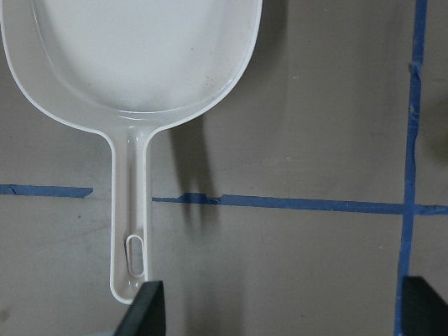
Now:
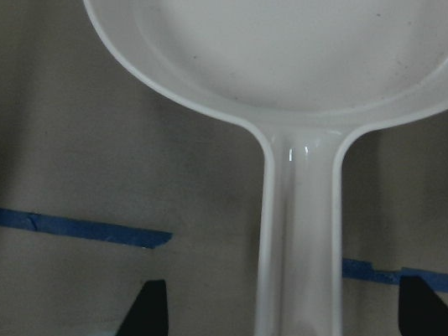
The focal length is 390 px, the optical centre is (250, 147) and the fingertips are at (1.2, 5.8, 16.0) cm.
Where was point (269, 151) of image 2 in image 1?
[113, 146]
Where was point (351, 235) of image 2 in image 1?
[193, 179]
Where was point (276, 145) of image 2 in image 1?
[121, 139]
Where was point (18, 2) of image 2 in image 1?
out of view
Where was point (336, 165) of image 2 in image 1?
[144, 149]
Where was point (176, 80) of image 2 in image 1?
[80, 102]
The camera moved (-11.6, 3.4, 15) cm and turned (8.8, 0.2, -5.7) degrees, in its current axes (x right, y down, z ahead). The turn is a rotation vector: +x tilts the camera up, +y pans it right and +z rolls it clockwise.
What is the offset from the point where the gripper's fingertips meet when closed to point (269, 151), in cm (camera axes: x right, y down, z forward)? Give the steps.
Match in image 1: (113, 146)
Lens distortion: small
Corrected for the turn = (113, 146) rotated by (-8.8, -0.2, 5.7) degrees = (108, 192)
Disparity in x = 108 - 269 = -161 px
Pixels from centre = 108 - 250 = -142 px
Depth = (focal length · move right - pixels from centre · move ahead) / disparity = (390 · (-11.6) - (-142) · 15) / (-161) = (-4524 - (-2130)) / (-161) = -2394 / (-161) = 14.9 cm
Right of the camera = (x - centre x) · depth / focal length = (269 - 250) · 14.9 / 390 = 0.7 cm
Down from the camera = (y - centre y) · depth / focal length = (151 - 147) · 14.9 / 390 = 0.2 cm
From the fingertips = (right, down, depth) - fingertips = (0.7, 0.2, 14.9) - (1.2, 5.8, 16.0) = (-0.5, -5.6, -1.1) cm
Would the fingertips close on that exact spot? no
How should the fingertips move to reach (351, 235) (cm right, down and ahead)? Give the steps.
Match in image 1: (193, 179)
Lens distortion: small
Corrected for the turn = (193, 179) rotated by (-8.8, -0.2, 5.7) degrees = (184, 234)
Disparity in x = 184 - 351 = -167 px
Pixels from centre = 184 - 250 = -66 px
Depth = (focal length · move right - pixels from centre · move ahead) / disparity = (390 · (-11.6) - (-66) · 15) / (-167) = (-4524 - (-990)) / (-167) = -3534 / (-167) = 21.2 cm
Right of the camera = (x - centre x) · depth / focal length = (351 - 250) · 21.2 / 390 = 5.5 cm
Down from the camera = (y - centre y) · depth / focal length = (235 - 147) · 21.2 / 390 = 4.8 cm
From the fingertips = (right, down, depth) - fingertips = (5.5, 4.8, 21.2) - (1.2, 5.8, 16.0) = (4.3, -1.0, 5.2) cm
Would the fingertips close on that exact spot? no
